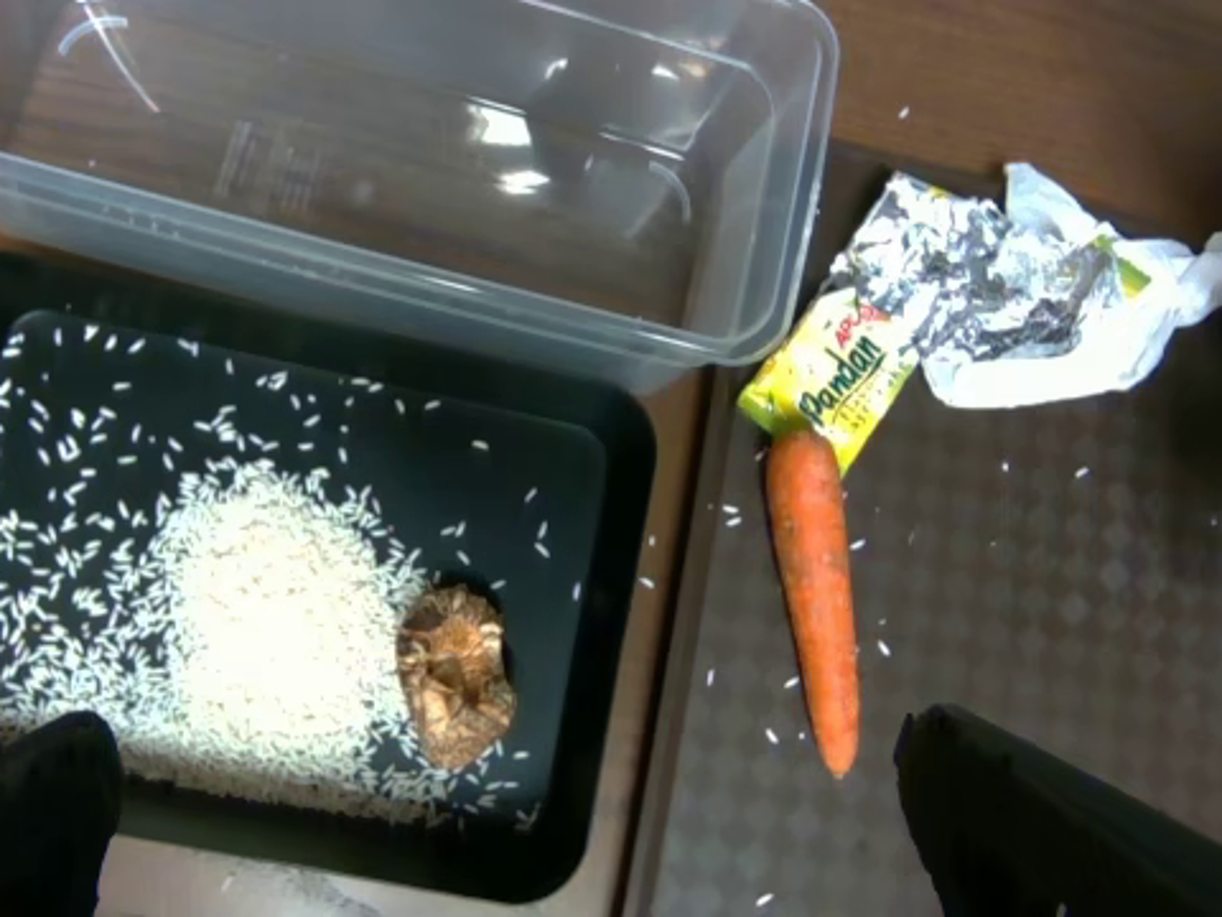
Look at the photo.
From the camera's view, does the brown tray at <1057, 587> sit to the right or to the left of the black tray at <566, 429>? right
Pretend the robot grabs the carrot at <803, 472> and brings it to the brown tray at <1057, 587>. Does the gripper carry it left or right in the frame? right
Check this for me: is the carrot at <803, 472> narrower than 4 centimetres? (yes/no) yes
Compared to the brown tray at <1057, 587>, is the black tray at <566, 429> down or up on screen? up
